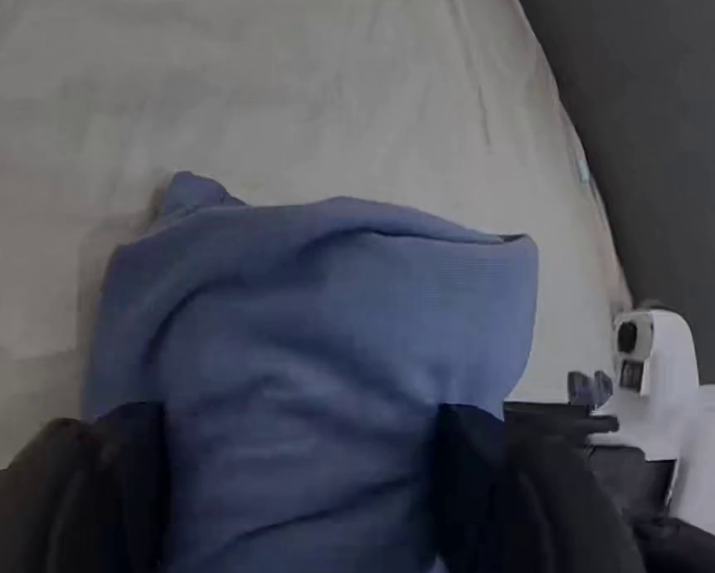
<question>So how far away from us is the spot at pixel (x=707, y=105) in this picture? [cm] Roughly is fine. Use a full sentence.</question>
<answer>The camera depth at the spot at pixel (x=707, y=105) is 74 centimeters.</answer>
<question>Compute the depth of the spot at pixel (x=297, y=519) in camera coordinates. [cm] Roughly is fine. Use a full sentence.</question>
<answer>The spot at pixel (x=297, y=519) appears at a camera distance of 10 centimeters.</answer>
<question>Which of the spot at pixel (x=678, y=282) and the spot at pixel (x=168, y=332) is at the greater distance from the camera? Use a full sentence.</question>
<answer>Between the spot at pixel (x=678, y=282) and the spot at pixel (x=168, y=332), the greater distance from the camera belongs to the spot at pixel (x=678, y=282).</answer>
<question>How far does the camera sit from the spot at pixel (x=401, y=516)? [cm] Roughly is fine. Use a full sentence.</question>
<answer>The estimated depth of the spot at pixel (x=401, y=516) from the camera is 11 centimeters.</answer>
<question>Does the spot at pixel (x=544, y=20) appear closer to the camera than the spot at pixel (x=474, y=106) in this picture? Write 1 for yes and 0 for no.</question>
<answer>0</answer>
